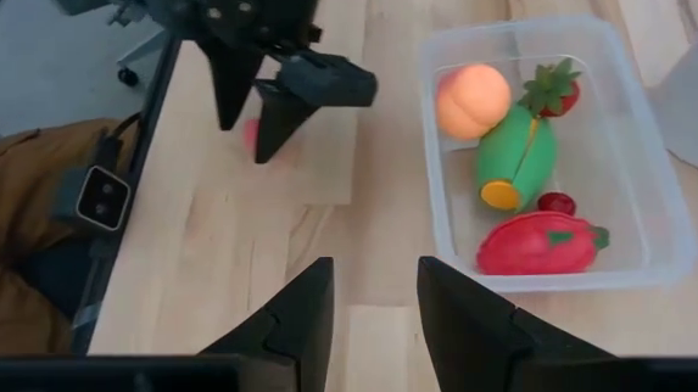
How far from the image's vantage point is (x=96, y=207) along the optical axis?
0.301 meters

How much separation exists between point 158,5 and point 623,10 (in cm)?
38.0

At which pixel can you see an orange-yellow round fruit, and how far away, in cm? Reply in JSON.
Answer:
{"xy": [474, 100], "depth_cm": 25.5}

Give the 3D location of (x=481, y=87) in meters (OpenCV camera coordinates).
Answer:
(0.085, -0.070, 0.254)

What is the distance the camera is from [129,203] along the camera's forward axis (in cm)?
33.5

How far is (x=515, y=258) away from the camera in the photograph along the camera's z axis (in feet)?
0.779

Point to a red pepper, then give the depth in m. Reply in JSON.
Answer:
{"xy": [540, 244], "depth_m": 0.232}

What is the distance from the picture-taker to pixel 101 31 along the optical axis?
1638mm

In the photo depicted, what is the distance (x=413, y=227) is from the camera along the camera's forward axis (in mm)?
298

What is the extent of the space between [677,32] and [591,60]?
0.154 m

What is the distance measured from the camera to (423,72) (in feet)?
0.825

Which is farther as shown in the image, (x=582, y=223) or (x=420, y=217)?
(x=420, y=217)

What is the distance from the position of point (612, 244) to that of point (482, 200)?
3.42 inches

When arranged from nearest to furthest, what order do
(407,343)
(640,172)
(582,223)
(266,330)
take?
(266,330) → (640,172) → (582,223) → (407,343)

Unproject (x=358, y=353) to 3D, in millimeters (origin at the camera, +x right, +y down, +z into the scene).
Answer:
(6, 107, 266)

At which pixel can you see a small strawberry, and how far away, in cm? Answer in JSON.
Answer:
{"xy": [554, 90], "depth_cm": 26.6}

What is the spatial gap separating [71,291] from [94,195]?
256 millimetres

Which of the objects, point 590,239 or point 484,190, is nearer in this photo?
point 590,239

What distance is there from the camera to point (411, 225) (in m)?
0.298

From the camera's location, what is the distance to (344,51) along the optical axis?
1.240 ft
